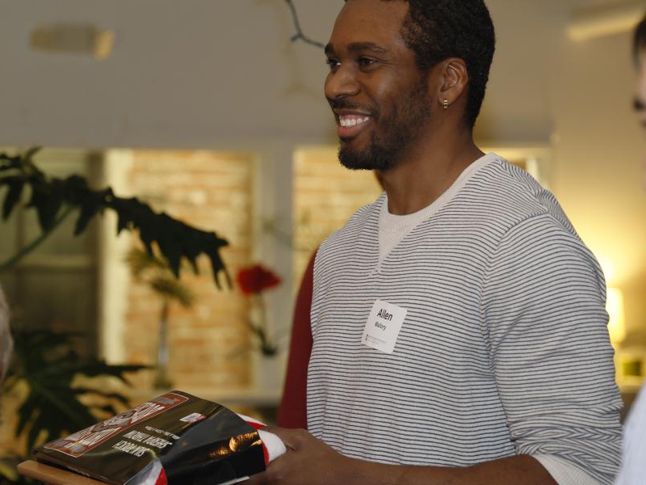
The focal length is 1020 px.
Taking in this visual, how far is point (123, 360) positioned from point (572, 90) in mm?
3100

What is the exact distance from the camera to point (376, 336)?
5.41 feet

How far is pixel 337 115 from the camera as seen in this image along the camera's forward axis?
6.02 ft

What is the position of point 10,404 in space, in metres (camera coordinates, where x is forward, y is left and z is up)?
(5.43, 1.64, -0.85)

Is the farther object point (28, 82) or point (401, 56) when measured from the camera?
point (28, 82)

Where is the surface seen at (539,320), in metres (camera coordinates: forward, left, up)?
(1.50, -0.32, -0.11)

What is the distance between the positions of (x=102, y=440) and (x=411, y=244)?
583mm

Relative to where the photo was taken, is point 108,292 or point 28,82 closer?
point 28,82

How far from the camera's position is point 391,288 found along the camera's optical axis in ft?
5.52

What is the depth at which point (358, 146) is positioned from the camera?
70.0 inches

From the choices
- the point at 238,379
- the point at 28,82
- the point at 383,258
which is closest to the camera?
the point at 383,258

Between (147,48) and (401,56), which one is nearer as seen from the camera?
(401,56)

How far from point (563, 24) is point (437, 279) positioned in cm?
464

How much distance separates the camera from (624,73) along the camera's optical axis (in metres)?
6.10

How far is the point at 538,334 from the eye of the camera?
59.0 inches

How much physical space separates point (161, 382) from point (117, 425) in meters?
4.01

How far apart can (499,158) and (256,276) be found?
11.9 ft

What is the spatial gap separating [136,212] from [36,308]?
382 centimetres

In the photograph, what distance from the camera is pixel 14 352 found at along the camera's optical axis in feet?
9.11

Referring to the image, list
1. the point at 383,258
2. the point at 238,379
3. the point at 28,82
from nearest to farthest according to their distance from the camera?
the point at 383,258, the point at 28,82, the point at 238,379

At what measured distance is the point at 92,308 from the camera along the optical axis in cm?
640

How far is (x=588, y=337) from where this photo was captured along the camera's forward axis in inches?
58.6

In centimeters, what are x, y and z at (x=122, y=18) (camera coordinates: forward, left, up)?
(525, 102, 114)
